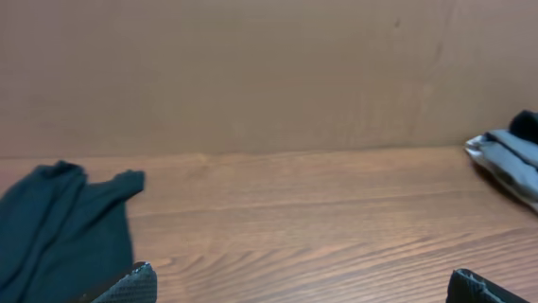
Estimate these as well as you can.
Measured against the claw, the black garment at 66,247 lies left.
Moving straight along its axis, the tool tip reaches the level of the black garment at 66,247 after 23.0 centimeters.
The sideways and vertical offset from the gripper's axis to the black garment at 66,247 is 29.9 centimeters to the left and 18.3 centimeters down.
